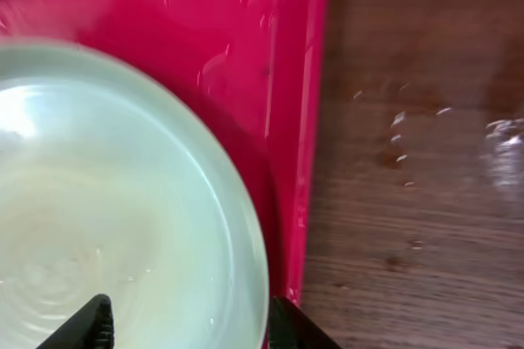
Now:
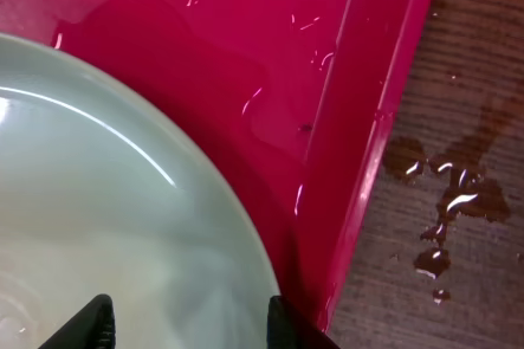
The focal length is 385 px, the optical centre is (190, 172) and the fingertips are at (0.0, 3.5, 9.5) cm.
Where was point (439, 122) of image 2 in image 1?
[369, 48]
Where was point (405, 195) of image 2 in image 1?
[355, 109]
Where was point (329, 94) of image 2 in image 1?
[277, 43]
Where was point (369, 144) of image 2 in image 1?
[311, 73]
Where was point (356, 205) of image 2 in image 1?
[306, 123]
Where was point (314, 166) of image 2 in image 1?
[275, 103]
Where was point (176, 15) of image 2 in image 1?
[157, 8]
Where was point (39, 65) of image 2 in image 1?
[72, 64]
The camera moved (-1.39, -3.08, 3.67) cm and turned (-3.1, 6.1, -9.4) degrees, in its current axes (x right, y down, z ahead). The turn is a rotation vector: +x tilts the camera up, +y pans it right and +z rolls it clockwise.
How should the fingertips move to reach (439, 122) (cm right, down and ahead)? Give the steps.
In image 1: (369, 48)
Lens distortion: small
Corrected for the turn = (369, 48) rotated by (3.1, -6.1, 9.4) degrees = (343, 58)
Disparity in x = 343 - 439 = -96 px
Pixels from centre = 343 - 190 = 153 px
Depth = (focal length * move right - pixels from centre * move ahead) / disparity = (385 * (-1.39) - 153 * 3.67) / (-96) = (-535.15 - 561.51) / (-96) = -1096.66 / (-96) = 11.4 cm
Right of the camera = (x - centre x) * depth / focal length = (439 - 190) * 11.4 / 385 = 7.4 cm
Down from the camera = (y - centre y) * depth / focal length = (122 - 172) * 11.4 / 385 = -1.5 cm
Offset = (right, down, depth) - fingertips = (7.4, -1.5, 11.4) - (0.0, 3.5, 9.5) = (7.4, -5.0, 1.9) cm
Between the fingers? no
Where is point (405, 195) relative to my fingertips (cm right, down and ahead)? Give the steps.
In image 1: (355, 109)
Lens distortion: small
Corrected for the turn = (355, 109) rotated by (3.1, -6.1, 9.4) degrees = (319, 114)
Disparity in x = 319 - 405 = -86 px
Pixels from centre = 319 - 190 = 129 px
Depth = (focal length * move right - pixels from centre * move ahead) / disparity = (385 * (-1.39) - 129 * 3.67) / (-86) = (-535.15 - 473.43) / (-86) = -1008.58 / (-86) = 11.7 cm
Right of the camera = (x - centre x) * depth / focal length = (405 - 190) * 11.7 / 385 = 6.5 cm
Down from the camera = (y - centre y) * depth / focal length = (195 - 172) * 11.7 / 385 = 0.7 cm
Offset = (right, down, depth) - fingertips = (6.5, 0.7, 11.7) - (0.0, 3.5, 9.5) = (6.5, -2.8, 2.2) cm
Between the fingers? no
